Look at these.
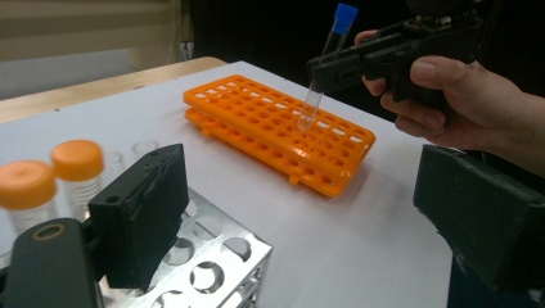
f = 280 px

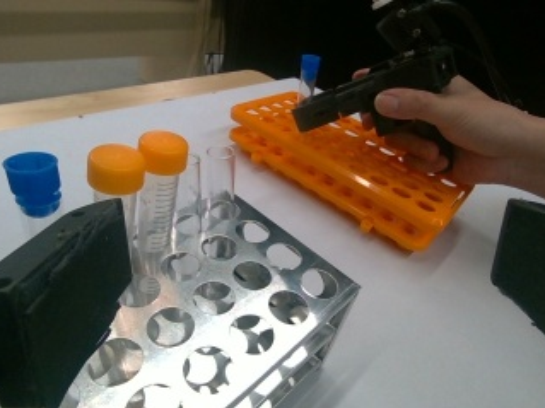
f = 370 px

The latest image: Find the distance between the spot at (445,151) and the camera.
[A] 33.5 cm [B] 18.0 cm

[A]

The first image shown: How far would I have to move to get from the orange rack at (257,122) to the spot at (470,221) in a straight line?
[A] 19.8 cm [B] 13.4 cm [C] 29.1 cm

[C]

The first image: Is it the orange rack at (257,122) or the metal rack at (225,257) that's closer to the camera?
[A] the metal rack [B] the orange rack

[A]

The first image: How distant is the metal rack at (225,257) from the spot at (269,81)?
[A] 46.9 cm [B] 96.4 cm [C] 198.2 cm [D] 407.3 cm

[A]

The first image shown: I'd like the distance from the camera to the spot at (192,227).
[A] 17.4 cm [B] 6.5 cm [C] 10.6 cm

[A]

